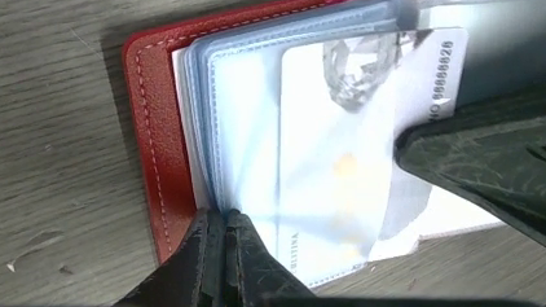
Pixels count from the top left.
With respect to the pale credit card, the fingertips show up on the left side of the frame.
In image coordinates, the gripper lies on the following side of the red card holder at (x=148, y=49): right.
